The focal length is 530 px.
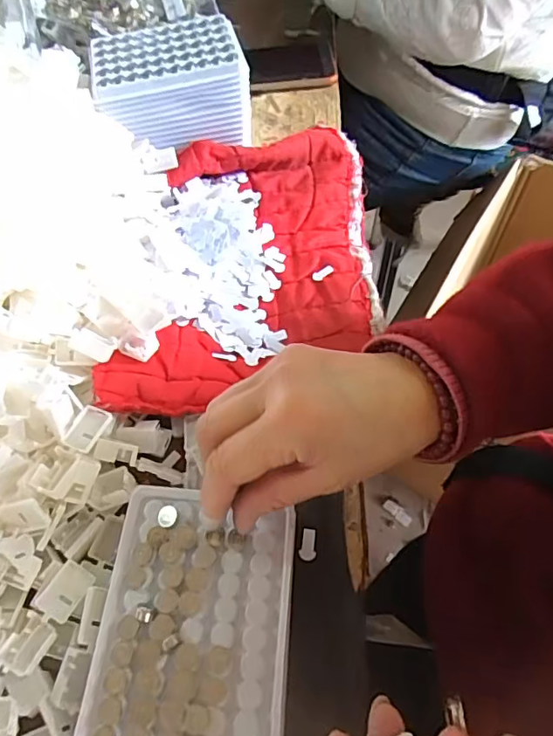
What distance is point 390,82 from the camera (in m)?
0.704

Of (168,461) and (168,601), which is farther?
(168,461)

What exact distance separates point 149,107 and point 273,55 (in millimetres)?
265

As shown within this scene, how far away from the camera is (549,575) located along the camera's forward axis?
36.3 cm

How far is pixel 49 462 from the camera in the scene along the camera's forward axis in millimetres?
316

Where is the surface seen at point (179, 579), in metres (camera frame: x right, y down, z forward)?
(-0.051, 0.110, 0.281)

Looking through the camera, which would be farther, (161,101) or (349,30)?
(349,30)

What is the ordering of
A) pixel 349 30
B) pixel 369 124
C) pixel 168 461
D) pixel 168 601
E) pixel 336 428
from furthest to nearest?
pixel 369 124 > pixel 349 30 > pixel 168 461 > pixel 168 601 > pixel 336 428

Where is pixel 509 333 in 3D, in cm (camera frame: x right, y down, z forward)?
(11.6, -1.8, 26.7)

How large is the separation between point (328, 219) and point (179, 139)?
0.486ft

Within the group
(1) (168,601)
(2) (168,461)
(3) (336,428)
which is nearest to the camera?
(3) (336,428)

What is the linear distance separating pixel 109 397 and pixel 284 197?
0.789ft

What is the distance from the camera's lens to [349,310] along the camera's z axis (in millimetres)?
392

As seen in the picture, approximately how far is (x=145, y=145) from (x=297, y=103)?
192mm

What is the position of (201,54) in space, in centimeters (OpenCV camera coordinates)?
(-6.3, -26.1, 42.4)

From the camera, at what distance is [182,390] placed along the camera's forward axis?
34.6 centimetres

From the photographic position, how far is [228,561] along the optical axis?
288mm

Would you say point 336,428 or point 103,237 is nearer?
point 336,428

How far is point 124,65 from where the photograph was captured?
422 millimetres

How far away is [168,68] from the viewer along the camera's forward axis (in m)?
0.416

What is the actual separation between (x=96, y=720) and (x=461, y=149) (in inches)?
29.97

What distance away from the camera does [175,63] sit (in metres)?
0.420

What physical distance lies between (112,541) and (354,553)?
14.3 cm
